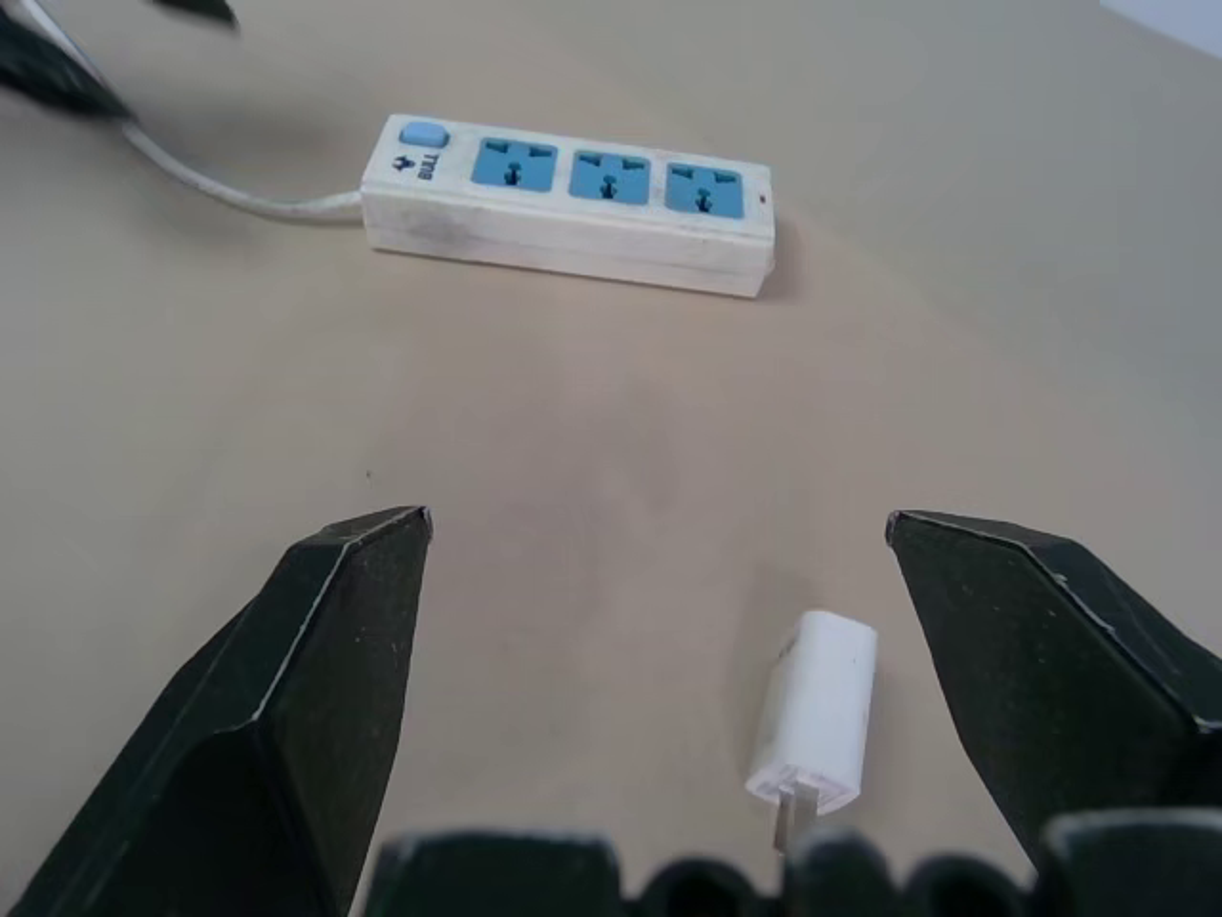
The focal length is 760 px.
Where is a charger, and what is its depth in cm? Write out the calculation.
Location: (818, 715)
Edges: (760, 723), (863, 746)
Size in pixels = sqrt((863 - 760)**2 + (746 - 723)**2) = 106 px
True size ~ 2.7 cm
Distance from the camera = focal length * true size / size in pixels = 760 * 2.7 / 106 = 19.4 cm
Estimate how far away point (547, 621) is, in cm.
23.7
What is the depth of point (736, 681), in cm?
23.2
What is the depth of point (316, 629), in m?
0.07
